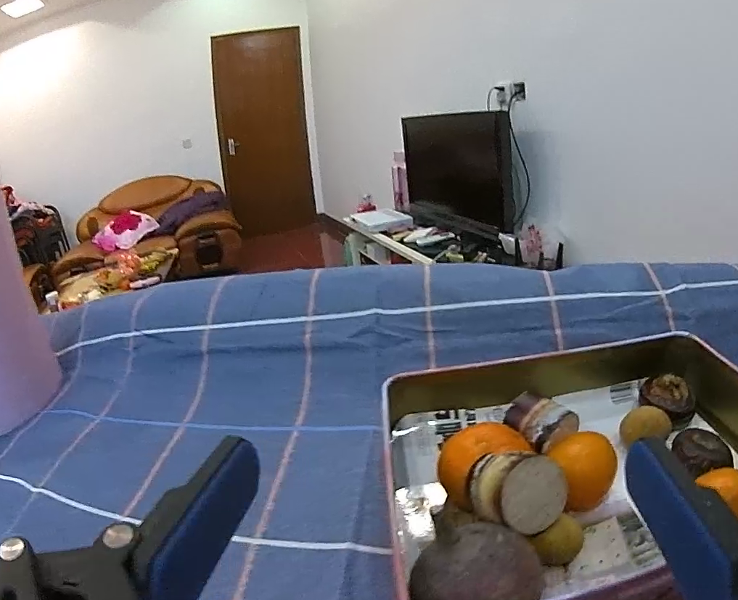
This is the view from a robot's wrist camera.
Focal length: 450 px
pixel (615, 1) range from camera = 93.6 centimetres.
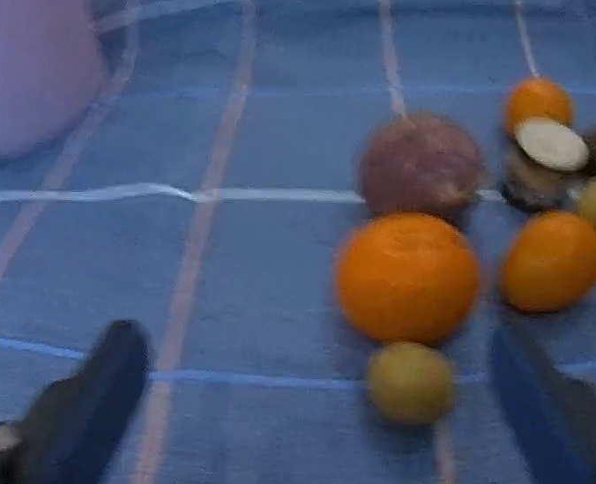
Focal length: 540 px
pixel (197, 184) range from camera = 24.7 centimetres.
